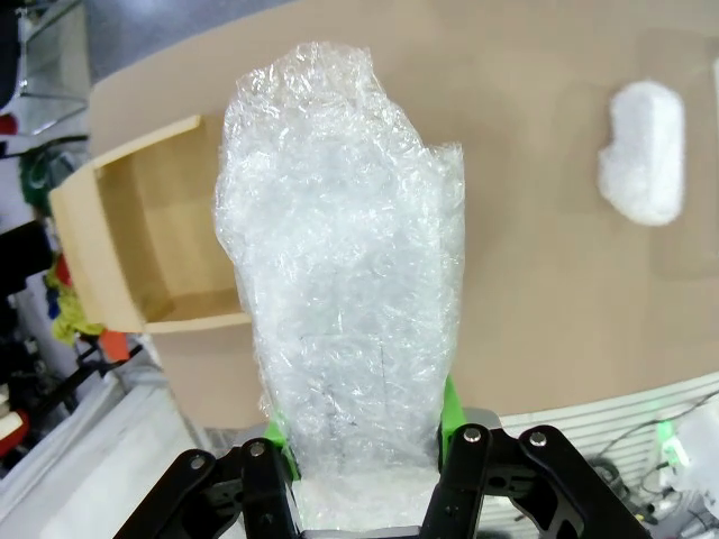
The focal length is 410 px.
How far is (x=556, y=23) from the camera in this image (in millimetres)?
376

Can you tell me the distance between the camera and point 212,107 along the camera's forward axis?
1.540 feet

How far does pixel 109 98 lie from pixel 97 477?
54.54 inches

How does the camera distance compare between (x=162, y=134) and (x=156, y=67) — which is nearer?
(x=162, y=134)

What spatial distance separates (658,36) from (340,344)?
55.6cm

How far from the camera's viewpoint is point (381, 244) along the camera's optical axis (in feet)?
0.301

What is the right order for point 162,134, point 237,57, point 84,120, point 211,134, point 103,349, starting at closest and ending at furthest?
1. point 162,134
2. point 237,57
3. point 211,134
4. point 84,120
5. point 103,349

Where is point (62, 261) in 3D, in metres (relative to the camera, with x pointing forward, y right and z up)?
(1.409, -1.279, 0.064)

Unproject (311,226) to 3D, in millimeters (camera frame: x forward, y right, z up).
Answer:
(92, -11, 11)

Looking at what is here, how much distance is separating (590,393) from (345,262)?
579 millimetres

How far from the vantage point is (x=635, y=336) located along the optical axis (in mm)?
485

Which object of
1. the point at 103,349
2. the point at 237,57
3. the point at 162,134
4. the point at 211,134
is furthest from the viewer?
the point at 103,349

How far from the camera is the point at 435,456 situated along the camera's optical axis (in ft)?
0.382

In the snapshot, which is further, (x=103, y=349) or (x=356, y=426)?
(x=103, y=349)

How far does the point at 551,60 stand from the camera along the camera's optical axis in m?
0.393

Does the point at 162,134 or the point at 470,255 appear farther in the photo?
the point at 470,255

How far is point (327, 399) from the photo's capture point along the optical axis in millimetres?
108

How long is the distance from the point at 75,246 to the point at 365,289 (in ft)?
2.061

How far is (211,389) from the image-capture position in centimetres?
62.2

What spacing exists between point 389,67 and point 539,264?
0.298m

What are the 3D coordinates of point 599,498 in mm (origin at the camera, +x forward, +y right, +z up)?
(75, 56, -53)

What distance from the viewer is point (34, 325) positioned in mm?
1856

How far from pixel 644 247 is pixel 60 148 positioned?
78.71 inches
